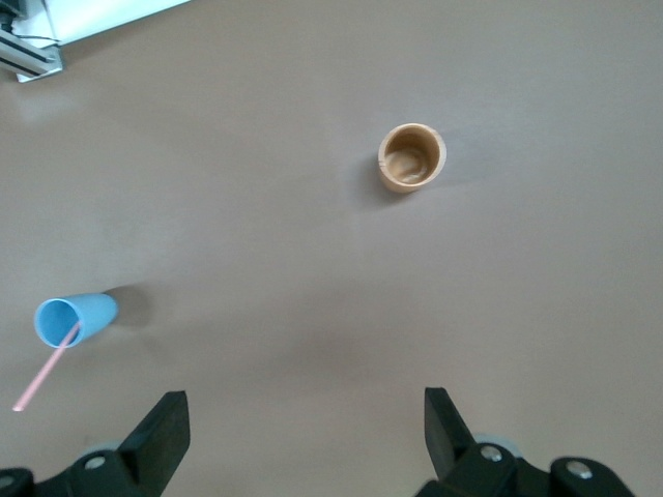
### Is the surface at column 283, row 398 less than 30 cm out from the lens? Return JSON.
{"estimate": false}

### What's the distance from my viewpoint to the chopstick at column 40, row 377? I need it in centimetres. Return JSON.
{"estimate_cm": 57.9}

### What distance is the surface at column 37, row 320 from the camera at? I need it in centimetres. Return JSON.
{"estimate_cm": 61.9}

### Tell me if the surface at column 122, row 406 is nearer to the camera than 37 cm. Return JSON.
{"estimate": false}

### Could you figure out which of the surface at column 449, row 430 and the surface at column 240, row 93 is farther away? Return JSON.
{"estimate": "surface at column 240, row 93"}

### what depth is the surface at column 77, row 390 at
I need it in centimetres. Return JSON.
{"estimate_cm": 74.0}

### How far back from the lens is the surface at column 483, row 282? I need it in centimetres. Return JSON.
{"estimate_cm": 64.0}

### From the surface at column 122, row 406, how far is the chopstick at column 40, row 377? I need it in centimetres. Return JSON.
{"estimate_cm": 18.9}

